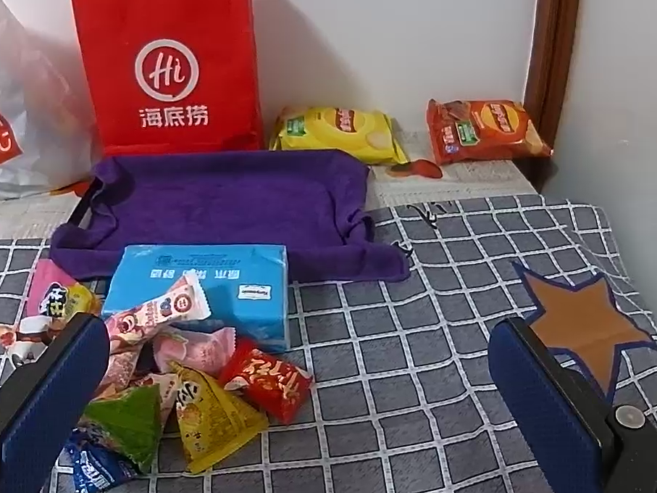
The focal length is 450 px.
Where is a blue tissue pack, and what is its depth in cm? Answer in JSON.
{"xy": [244, 280], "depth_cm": 36.3}
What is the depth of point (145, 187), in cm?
58.4
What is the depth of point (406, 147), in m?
0.678
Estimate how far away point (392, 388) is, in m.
0.335
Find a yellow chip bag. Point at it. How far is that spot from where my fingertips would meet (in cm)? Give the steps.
Where the fingertips would meet: pixel (303, 312), depth: about 12.9 cm
Yellow chip bag: pixel (364, 136), depth: about 62.7 cm
Ahead = object depth - fingertip depth = 62.7 - 12.9 = 49.8 cm
Right of the fingertips: about 9.1 cm
Down from the fingertips: about -11.2 cm
Straight-line distance = sqrt(ahead^2 + right^2 + down^2) = sqrt(49.8^2 + 9.1^2 + (-11.2)^2) = 51.8 cm
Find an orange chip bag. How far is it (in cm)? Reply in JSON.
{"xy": [493, 130], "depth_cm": 63.6}
